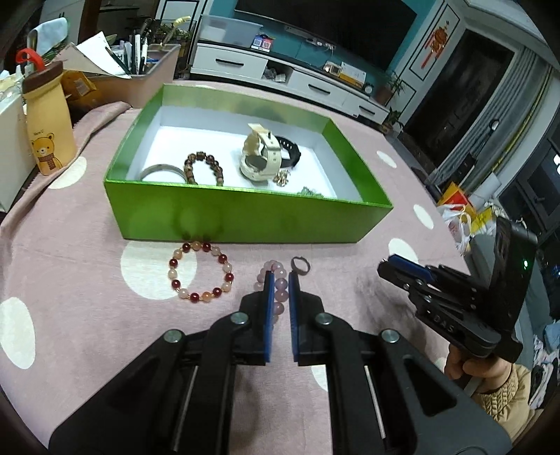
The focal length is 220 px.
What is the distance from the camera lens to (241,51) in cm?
129.7

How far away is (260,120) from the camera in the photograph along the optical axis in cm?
31.4

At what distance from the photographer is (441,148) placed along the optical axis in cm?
221.3

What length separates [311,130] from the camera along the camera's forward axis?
0.350 metres

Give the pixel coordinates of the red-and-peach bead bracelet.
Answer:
(201, 271)

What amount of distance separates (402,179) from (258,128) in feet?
1.388

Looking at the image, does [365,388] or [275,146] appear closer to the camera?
[365,388]

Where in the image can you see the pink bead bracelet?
(280,294)

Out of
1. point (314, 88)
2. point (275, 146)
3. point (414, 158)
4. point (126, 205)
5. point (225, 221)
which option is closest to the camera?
point (126, 205)

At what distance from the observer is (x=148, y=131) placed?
214mm

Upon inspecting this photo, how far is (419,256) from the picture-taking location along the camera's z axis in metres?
0.317

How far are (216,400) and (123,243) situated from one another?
182mm

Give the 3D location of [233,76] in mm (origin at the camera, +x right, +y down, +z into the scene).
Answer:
(-385, -1222, 1472)

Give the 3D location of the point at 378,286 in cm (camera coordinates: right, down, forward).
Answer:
(12.4, 8.1, 24.3)

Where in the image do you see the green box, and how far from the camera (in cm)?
(245, 217), 17.6 cm

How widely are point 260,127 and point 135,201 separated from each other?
0.184 m

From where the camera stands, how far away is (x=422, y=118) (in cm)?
230.2

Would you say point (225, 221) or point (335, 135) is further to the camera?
point (335, 135)

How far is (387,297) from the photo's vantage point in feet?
0.774

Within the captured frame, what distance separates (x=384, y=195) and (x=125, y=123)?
0.398m
